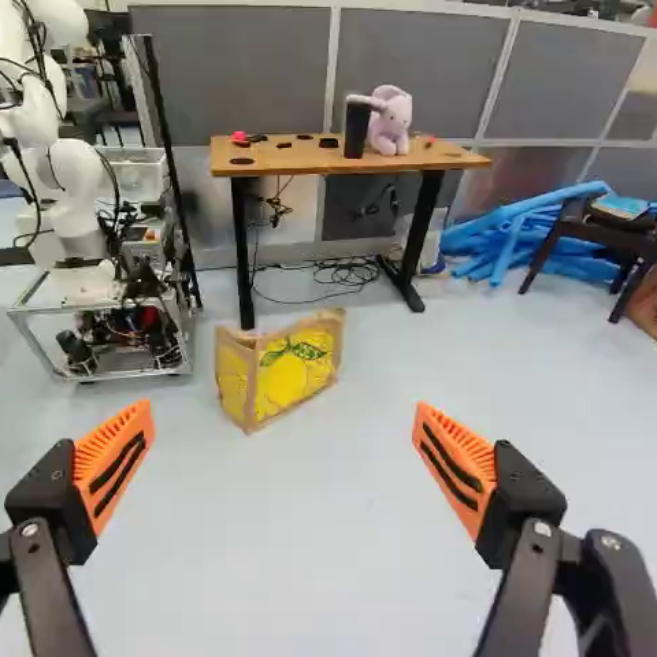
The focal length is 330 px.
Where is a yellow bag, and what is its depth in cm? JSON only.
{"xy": [297, 362], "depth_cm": 117.4}
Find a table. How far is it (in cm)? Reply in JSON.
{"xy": [270, 163], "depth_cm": 116.6}
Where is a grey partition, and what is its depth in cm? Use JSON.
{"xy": [230, 70], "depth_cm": 142.7}
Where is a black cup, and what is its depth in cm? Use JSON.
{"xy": [355, 130], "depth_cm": 116.7}
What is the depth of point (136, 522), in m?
0.93
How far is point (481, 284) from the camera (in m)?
1.87
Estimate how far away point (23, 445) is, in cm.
110.3
